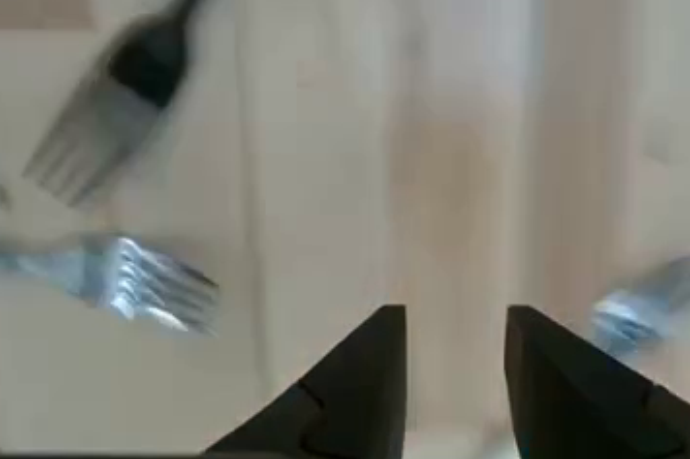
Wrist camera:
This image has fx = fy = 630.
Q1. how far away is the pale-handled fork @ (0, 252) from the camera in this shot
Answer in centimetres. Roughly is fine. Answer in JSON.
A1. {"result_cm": 20}

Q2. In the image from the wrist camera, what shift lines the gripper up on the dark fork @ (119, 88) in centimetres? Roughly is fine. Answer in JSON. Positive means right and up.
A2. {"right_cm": -10, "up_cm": 3}

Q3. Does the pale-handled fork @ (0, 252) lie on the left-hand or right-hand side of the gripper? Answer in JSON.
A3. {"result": "left"}

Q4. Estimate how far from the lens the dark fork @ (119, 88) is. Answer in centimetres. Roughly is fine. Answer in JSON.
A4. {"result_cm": 19}

